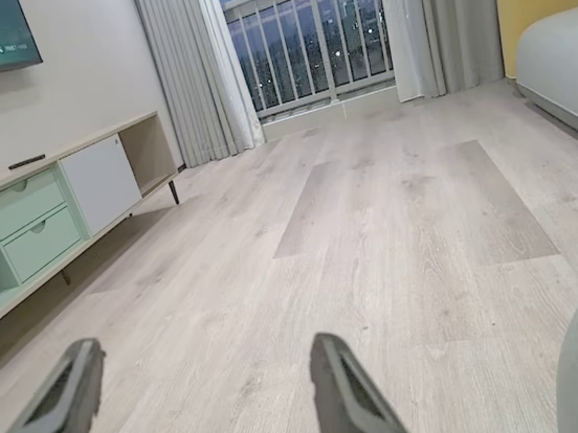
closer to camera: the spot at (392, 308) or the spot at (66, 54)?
the spot at (392, 308)
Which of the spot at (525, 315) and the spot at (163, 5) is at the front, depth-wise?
the spot at (525, 315)
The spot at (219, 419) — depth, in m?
0.96 metres
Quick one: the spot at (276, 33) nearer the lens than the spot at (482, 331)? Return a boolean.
false
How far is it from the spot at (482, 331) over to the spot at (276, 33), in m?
3.22 metres
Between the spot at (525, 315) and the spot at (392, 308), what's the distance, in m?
0.26 metres
